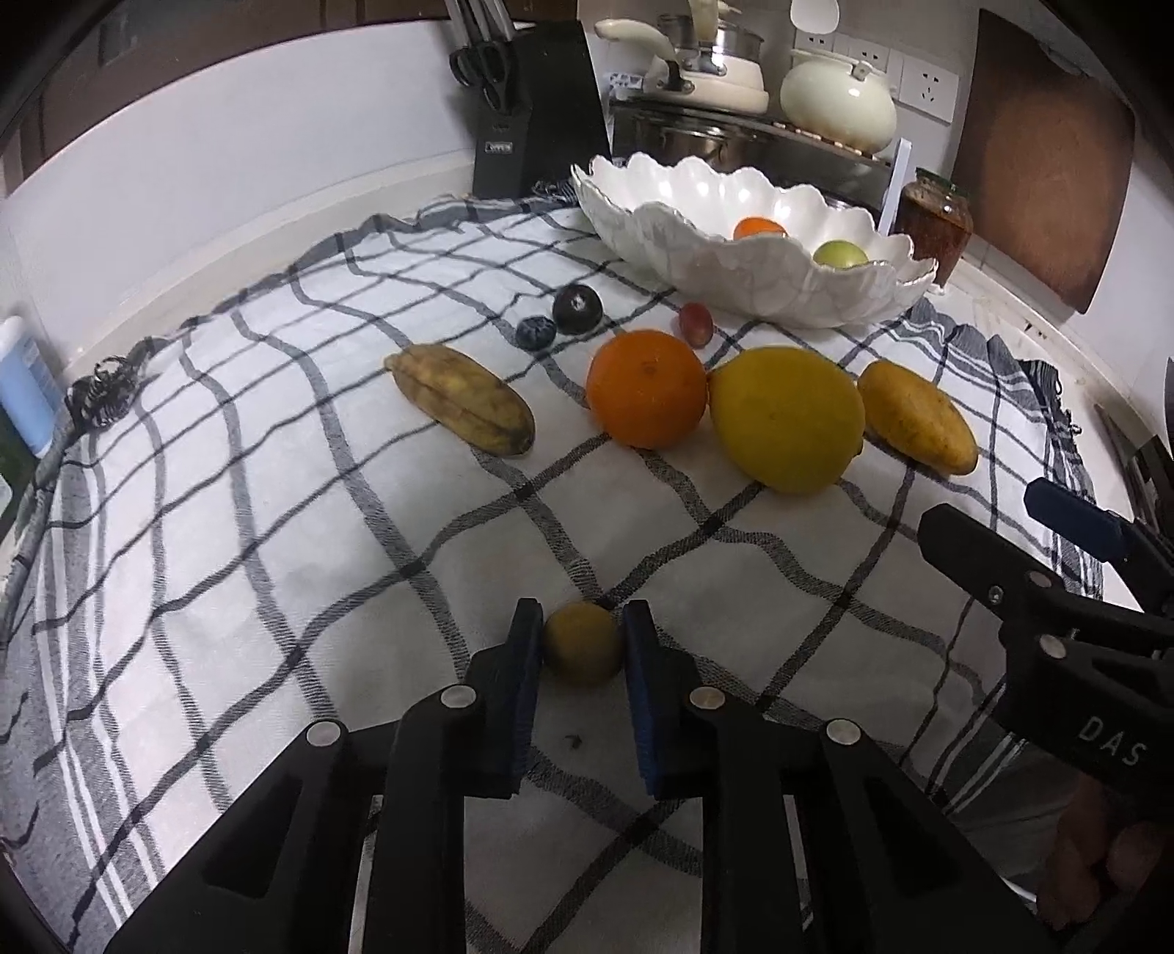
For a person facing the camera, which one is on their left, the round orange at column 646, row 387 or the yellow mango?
The yellow mango
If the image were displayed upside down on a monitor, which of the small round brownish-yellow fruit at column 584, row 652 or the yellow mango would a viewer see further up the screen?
The small round brownish-yellow fruit
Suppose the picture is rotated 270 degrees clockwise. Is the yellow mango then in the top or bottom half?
Top
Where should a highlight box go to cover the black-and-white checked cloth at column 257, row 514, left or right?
Left
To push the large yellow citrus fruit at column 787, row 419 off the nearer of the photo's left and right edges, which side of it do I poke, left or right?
Left
